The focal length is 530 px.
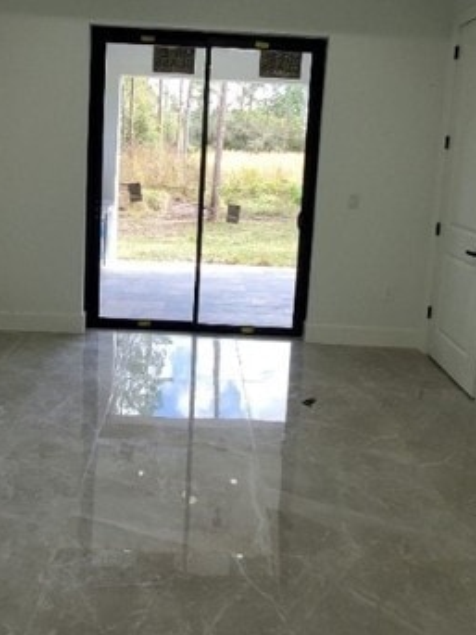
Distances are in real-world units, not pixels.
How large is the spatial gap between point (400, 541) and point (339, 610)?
1.47ft

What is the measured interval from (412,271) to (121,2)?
3.00 meters

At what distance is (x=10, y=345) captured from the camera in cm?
388

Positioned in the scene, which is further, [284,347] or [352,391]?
[284,347]

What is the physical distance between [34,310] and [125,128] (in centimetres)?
162

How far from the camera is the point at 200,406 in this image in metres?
3.20

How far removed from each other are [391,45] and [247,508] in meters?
3.30

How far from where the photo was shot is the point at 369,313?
4336 mm

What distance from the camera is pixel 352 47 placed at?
12.1 ft

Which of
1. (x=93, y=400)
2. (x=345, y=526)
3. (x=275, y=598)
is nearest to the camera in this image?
(x=275, y=598)

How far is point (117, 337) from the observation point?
419cm

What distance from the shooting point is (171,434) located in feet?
9.42

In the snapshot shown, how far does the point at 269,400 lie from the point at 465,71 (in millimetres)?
2621

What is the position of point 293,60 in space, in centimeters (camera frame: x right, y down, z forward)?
(43, -204, 388)

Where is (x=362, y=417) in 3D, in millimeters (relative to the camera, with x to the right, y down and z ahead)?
(689, 514, 3201)

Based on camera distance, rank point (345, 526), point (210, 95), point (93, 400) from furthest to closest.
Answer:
1. point (210, 95)
2. point (93, 400)
3. point (345, 526)

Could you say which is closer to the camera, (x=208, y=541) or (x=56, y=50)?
(x=208, y=541)

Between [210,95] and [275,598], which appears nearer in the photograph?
[275,598]

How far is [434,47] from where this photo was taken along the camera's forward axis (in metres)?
3.73

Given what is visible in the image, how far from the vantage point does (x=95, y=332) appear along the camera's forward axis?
4.27m

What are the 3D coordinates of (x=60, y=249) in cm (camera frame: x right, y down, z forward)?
(-139, -57, 402)

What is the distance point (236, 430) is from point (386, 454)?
29.9 inches

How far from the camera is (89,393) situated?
10.7 feet
